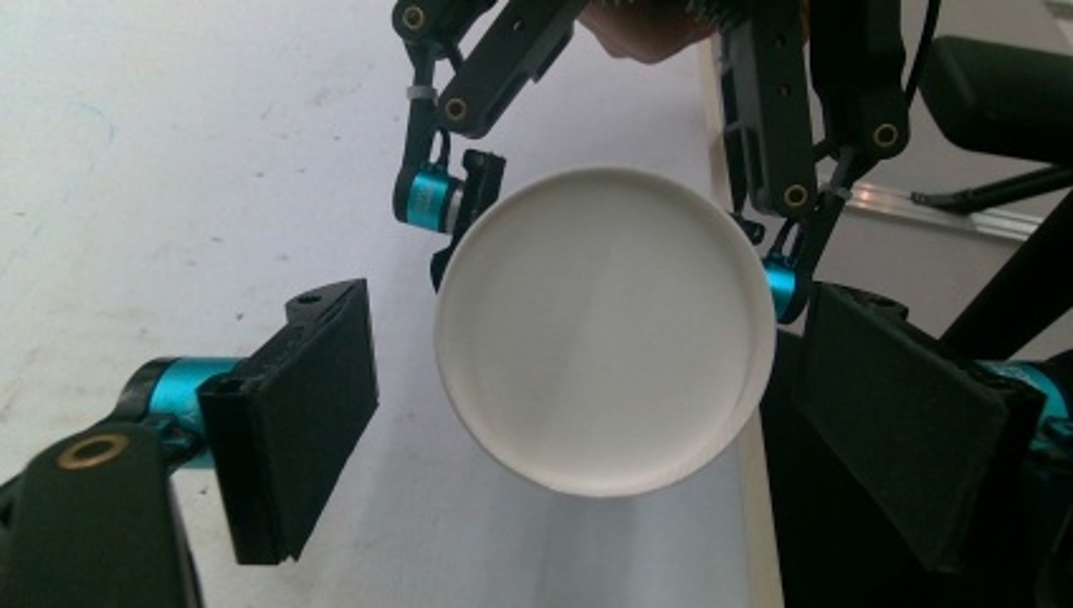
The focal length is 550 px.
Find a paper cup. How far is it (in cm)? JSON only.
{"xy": [606, 315], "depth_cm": 8.7}
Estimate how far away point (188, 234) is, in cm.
24.1
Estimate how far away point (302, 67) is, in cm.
31.4
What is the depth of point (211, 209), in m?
0.250
